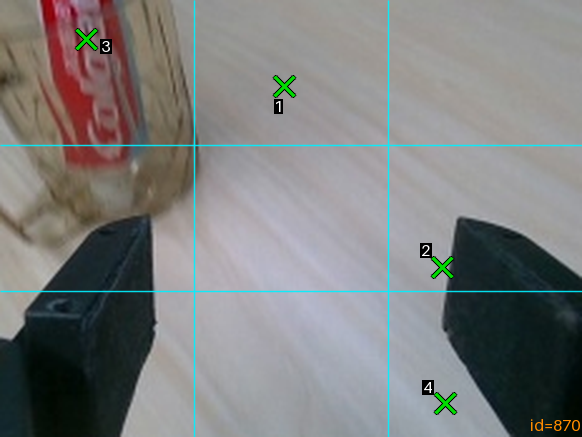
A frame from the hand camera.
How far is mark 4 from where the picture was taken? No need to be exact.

19 centimeters

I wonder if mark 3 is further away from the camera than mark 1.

no

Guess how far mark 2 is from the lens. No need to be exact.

22 centimeters

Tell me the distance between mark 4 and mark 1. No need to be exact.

18 centimeters

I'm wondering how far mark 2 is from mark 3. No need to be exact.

16 centimeters

